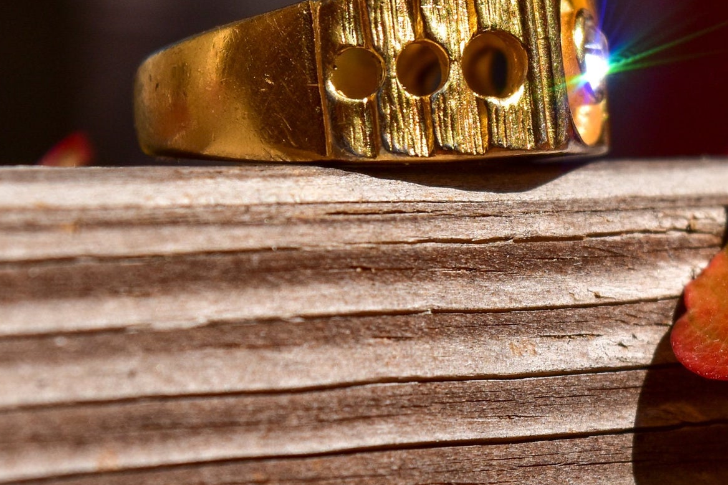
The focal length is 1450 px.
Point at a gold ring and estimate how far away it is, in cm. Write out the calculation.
Position in the image: (393, 75)
Opposite edges: (135, 101), (608, 50)
Apparent span = √((608 - 135)² + (101 - 50)²) = 476 px
Physical span ≈ 2.3 cm
Depth = focal length × physical span / apparent span = 1450 × 2.3 / 476 = 7.0 cm
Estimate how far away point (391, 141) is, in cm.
6.7
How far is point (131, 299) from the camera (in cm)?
6.1
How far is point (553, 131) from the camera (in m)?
0.068
